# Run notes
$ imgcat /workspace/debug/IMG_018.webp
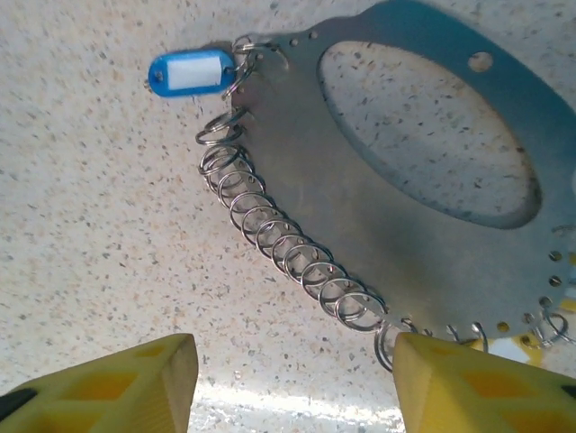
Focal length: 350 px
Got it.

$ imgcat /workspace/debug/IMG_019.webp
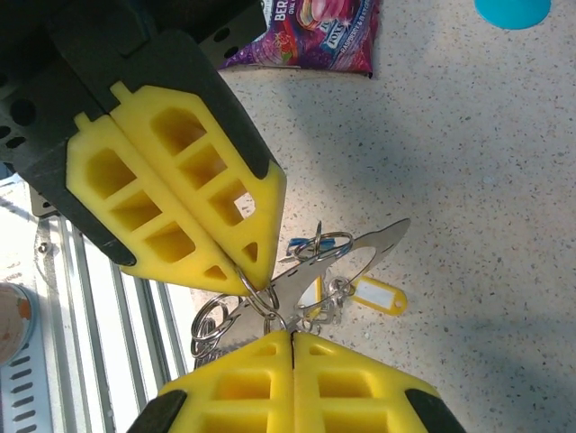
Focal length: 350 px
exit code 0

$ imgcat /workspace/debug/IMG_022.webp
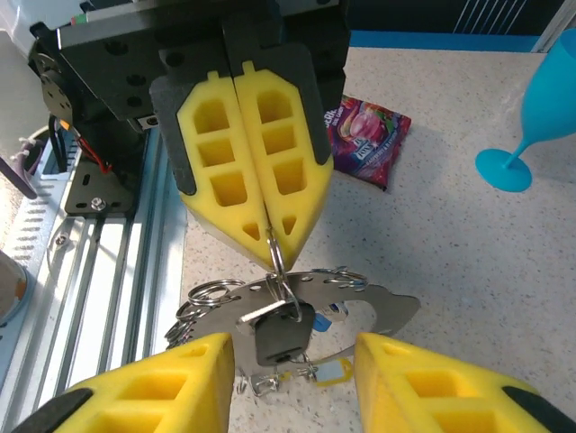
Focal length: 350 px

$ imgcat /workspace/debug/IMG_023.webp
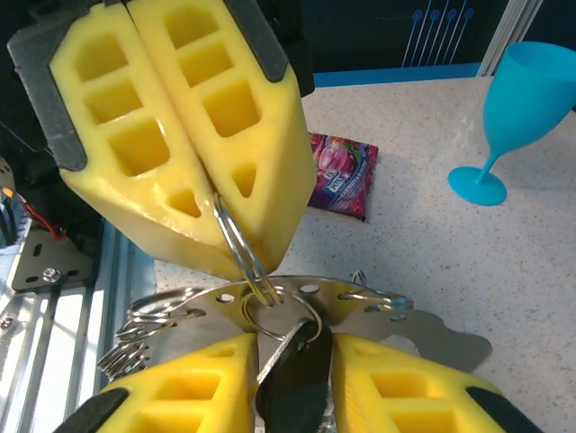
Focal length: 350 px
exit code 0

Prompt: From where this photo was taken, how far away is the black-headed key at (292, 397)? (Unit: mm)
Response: 86

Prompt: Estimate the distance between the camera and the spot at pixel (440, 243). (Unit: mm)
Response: 392

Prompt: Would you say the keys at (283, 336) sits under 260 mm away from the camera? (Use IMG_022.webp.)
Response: Yes.

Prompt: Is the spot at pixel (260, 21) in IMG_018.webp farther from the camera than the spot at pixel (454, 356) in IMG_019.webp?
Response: No.

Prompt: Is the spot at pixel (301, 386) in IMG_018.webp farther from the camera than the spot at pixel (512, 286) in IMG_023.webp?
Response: No.

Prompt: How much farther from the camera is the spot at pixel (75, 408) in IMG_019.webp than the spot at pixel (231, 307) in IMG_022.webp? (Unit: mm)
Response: 153

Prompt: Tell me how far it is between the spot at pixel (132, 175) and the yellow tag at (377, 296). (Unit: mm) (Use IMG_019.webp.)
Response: 239

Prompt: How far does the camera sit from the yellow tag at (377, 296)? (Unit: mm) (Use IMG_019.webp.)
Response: 289

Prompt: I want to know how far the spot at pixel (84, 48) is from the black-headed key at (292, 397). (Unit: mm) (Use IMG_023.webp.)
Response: 93

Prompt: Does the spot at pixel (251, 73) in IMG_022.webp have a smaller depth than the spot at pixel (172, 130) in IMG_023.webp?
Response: No.

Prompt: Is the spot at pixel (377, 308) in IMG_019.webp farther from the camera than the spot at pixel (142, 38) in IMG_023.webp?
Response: Yes.

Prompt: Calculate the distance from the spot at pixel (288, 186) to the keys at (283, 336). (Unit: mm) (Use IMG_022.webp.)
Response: 58

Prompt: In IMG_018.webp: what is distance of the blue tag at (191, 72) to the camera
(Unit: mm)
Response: 181

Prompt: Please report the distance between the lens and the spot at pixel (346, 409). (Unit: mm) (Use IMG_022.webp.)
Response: 290

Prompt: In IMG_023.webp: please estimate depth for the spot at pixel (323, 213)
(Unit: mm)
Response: 413

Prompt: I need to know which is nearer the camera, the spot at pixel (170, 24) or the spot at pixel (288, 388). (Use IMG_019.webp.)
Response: spot at pixel (288, 388)

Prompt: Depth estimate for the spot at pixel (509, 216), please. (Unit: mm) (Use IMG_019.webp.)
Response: 300

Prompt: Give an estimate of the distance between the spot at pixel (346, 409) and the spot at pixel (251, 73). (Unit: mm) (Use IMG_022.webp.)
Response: 278

